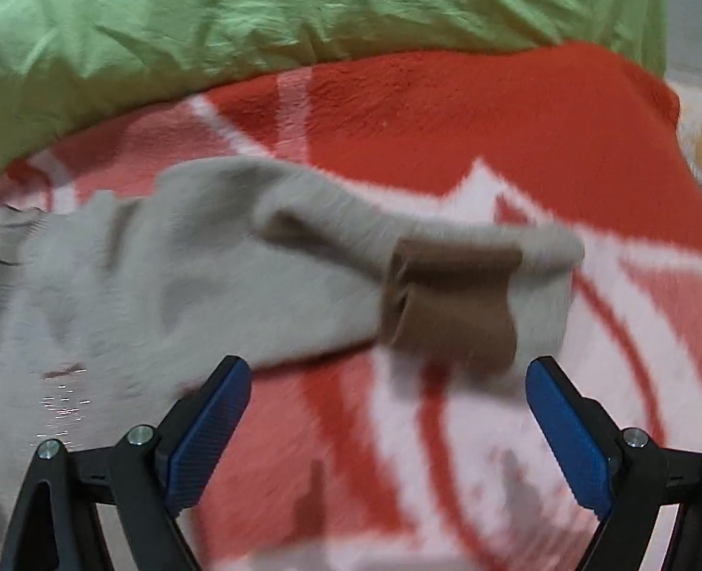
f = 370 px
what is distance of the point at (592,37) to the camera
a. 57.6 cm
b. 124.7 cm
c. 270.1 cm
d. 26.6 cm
d
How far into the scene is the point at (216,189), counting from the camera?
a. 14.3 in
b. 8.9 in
b
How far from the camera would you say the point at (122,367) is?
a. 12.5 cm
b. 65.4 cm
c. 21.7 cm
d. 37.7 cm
c
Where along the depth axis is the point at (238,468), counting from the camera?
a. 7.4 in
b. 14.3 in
a
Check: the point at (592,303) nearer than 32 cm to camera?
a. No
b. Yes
b
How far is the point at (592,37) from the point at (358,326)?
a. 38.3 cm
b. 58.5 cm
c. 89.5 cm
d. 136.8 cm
a
